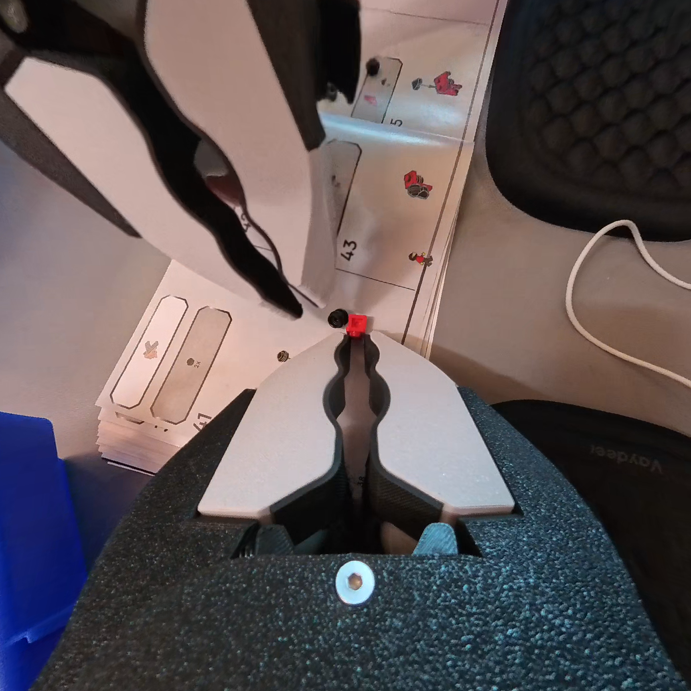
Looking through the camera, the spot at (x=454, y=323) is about 0.148 m away.
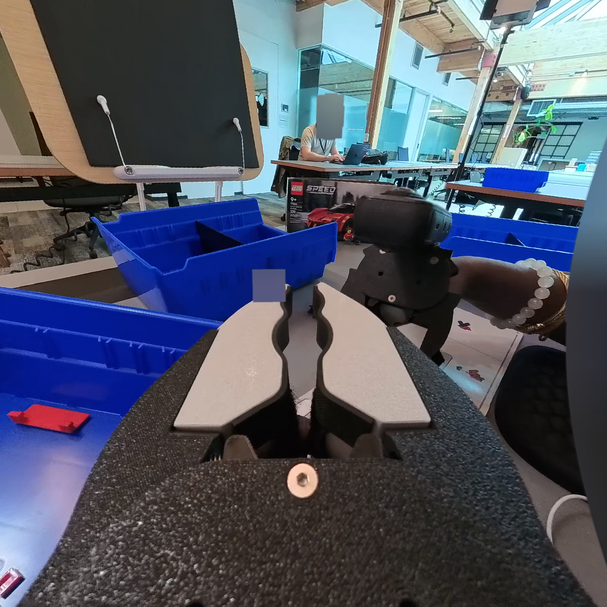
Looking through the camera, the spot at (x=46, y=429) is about 0.195 m away.
